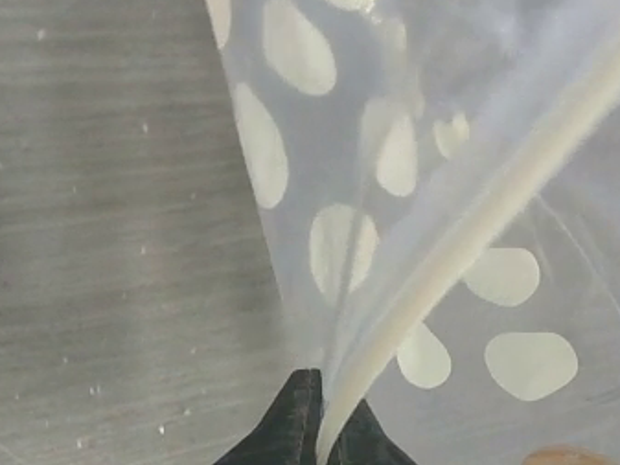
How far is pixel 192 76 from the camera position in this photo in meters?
0.328

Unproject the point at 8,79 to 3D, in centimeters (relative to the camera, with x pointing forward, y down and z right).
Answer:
(29.7, -6.0, -12.0)

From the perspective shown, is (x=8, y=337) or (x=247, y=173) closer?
(x=8, y=337)

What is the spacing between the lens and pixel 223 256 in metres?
0.326

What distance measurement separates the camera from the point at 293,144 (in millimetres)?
334

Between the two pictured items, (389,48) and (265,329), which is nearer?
(265,329)

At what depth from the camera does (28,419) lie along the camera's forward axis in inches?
11.29

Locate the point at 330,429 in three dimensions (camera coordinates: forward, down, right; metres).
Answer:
(0.106, 0.030, 0.003)

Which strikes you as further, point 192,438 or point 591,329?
point 591,329

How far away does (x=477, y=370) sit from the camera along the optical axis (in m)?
0.384

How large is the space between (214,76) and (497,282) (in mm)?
186

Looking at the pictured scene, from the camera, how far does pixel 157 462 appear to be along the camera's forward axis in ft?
1.003

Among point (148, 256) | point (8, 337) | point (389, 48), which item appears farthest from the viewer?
point (389, 48)

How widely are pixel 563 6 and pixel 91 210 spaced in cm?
29.7

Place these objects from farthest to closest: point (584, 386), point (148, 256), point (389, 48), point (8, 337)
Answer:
point (584, 386), point (389, 48), point (148, 256), point (8, 337)

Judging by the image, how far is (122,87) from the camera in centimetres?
31.5

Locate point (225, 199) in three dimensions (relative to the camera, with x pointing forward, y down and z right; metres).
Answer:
(0.329, -0.014, -0.038)

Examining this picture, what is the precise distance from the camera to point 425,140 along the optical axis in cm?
38.1

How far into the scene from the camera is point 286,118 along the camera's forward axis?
1.089ft

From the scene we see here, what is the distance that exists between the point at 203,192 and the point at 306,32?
8.7 centimetres

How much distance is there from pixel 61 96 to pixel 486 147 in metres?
0.224

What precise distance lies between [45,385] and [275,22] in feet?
0.601

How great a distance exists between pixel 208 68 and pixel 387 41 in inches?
3.73
